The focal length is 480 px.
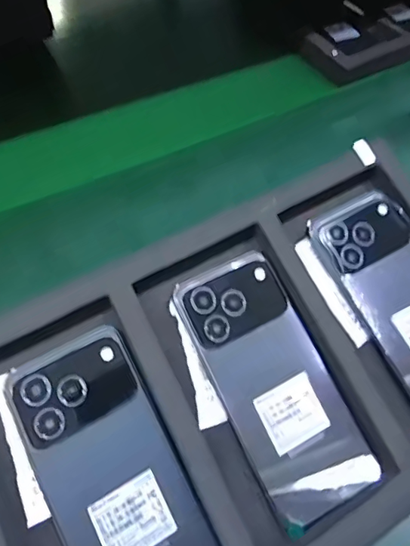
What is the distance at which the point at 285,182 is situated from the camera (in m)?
0.49

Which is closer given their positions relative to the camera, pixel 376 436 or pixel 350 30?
pixel 376 436

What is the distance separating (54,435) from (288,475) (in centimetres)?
14.2

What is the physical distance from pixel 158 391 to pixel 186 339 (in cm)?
4.2

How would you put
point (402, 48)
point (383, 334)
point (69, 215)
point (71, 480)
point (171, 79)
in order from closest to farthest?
1. point (71, 480)
2. point (383, 334)
3. point (69, 215)
4. point (402, 48)
5. point (171, 79)

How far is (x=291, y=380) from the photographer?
327 millimetres

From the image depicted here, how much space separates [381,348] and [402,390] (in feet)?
0.10

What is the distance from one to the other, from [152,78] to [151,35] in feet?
0.43

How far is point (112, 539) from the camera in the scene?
284mm

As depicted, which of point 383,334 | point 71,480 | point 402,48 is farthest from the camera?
point 402,48

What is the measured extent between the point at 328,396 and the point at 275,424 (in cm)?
4.2

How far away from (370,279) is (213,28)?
115.3 cm

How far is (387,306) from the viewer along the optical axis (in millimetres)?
357

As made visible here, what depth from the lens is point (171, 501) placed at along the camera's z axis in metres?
0.29

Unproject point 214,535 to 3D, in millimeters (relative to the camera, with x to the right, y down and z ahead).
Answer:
(4, 146, 292)

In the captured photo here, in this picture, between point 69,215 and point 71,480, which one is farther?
point 69,215

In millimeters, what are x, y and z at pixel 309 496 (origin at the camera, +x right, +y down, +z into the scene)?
(62, 132, 309)

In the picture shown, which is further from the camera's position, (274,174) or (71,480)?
(274,174)

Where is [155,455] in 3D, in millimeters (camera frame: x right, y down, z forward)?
(-30, 106, 299)

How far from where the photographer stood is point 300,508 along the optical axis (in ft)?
1.00

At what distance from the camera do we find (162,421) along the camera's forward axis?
11.88 inches

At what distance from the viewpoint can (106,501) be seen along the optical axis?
0.945ft

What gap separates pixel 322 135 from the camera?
0.52 meters
